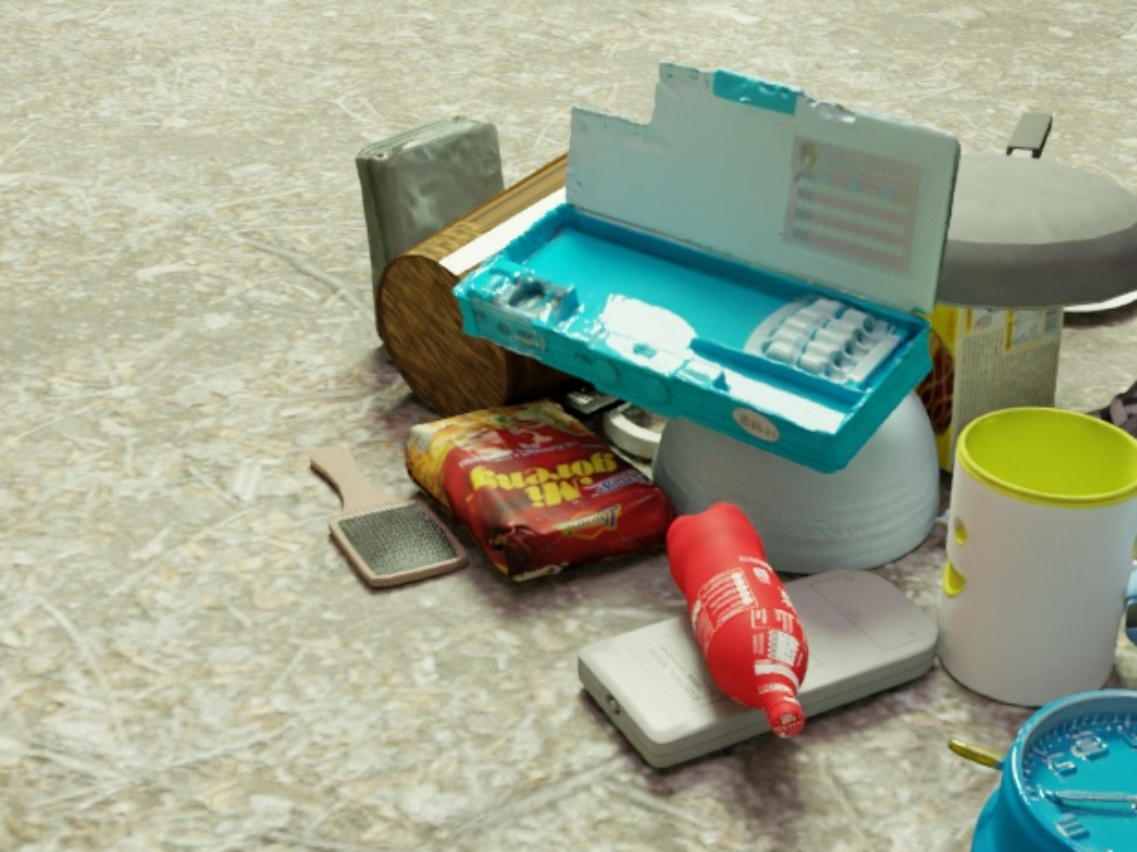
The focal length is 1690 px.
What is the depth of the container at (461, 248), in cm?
95.5
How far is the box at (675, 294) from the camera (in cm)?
81.9
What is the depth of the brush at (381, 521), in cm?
82.9
